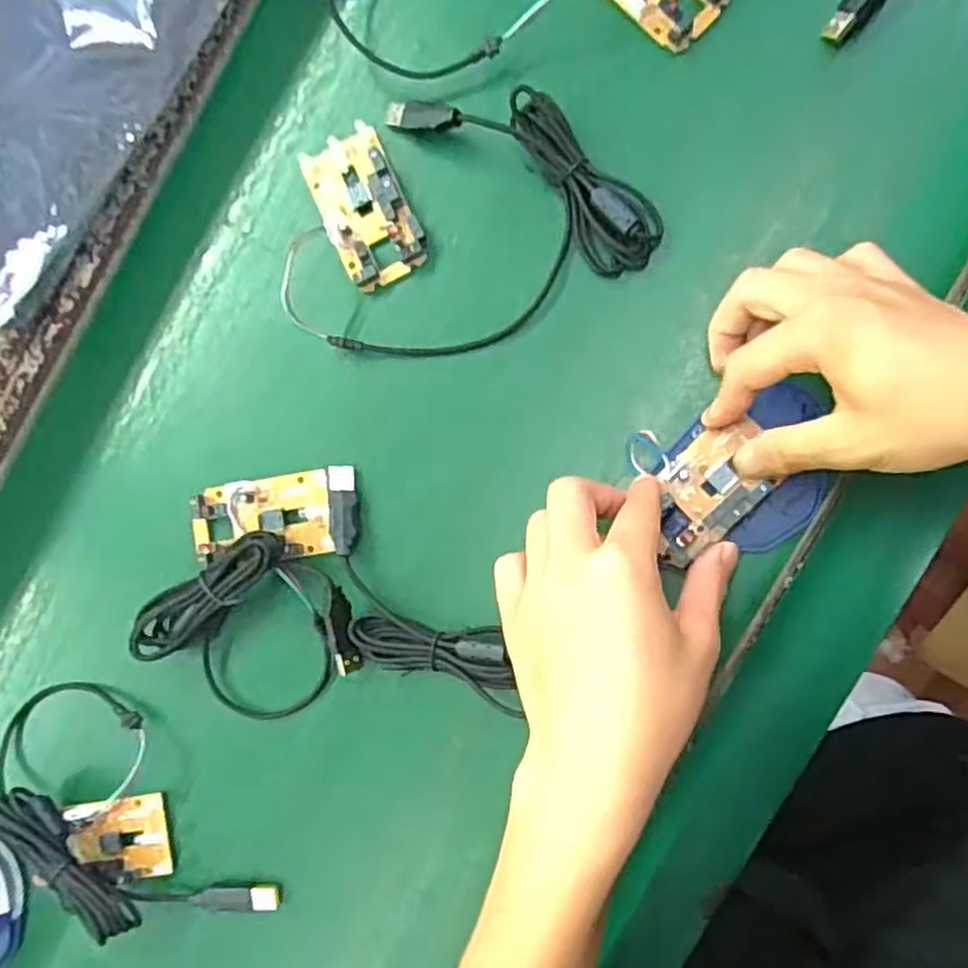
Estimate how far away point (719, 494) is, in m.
0.365
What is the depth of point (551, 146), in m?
0.377
